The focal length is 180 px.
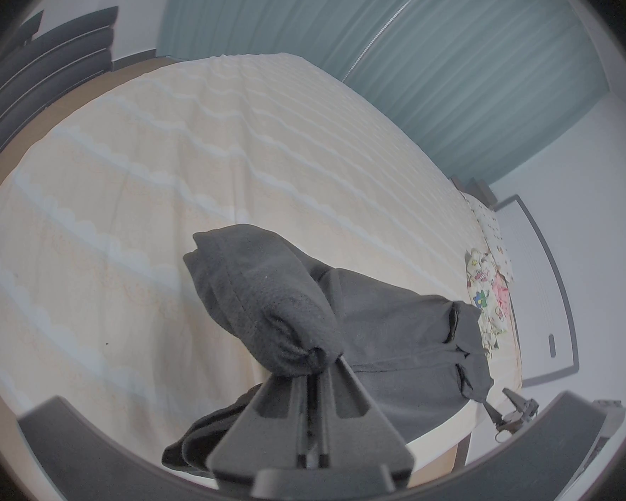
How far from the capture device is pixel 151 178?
0.413 ft

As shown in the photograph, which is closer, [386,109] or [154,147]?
[154,147]

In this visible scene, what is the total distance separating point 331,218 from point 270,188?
0.268 ft

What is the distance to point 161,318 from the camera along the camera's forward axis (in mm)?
94

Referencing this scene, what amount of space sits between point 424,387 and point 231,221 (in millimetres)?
269

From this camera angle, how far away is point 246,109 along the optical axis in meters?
0.237

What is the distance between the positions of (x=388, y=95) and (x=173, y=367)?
168.5 cm

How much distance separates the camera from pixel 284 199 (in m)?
0.197

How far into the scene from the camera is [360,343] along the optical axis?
147 millimetres

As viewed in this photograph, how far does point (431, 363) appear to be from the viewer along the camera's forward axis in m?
0.180

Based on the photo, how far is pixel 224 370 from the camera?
0.102 metres

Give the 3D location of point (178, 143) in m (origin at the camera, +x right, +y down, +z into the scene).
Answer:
(-0.144, -0.116, 0.152)

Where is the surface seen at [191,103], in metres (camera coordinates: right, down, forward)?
(-0.169, -0.206, 0.183)

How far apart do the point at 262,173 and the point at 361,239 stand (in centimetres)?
14.9

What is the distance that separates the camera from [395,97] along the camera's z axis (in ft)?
3.435

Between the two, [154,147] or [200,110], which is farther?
[200,110]

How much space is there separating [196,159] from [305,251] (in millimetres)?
149

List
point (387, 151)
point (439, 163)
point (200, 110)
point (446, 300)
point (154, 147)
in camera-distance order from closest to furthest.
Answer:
point (154, 147) < point (200, 110) < point (446, 300) < point (387, 151) < point (439, 163)

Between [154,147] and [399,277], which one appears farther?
[399,277]

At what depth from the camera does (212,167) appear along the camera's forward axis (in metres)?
0.164

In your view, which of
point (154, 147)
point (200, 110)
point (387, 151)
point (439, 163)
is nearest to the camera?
point (154, 147)

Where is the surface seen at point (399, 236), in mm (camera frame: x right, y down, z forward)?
(149, -24, 300)

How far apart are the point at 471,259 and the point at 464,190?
4.532ft
